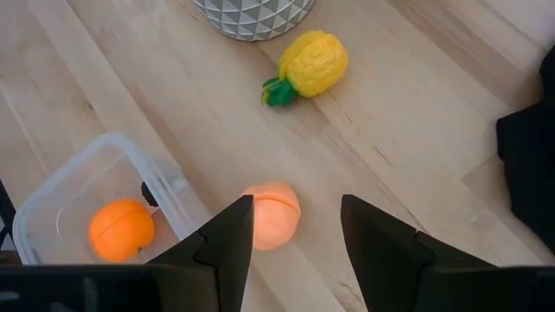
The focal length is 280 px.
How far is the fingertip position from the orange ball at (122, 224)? 19.6 cm, roughly.
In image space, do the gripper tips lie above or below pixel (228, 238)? The gripper tips appear above pixel (228, 238) in the photo.
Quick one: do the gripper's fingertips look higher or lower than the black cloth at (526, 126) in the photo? In the photo, the gripper's fingertips appear lower than the black cloth at (526, 126).
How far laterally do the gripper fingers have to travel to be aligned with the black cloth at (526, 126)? 17.6 cm right or so.
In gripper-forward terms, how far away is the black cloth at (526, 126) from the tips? 10.6 cm in the pointing direction.
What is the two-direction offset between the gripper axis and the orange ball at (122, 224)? It's 14.2 cm left and 8.2 cm down in the gripper's frame.
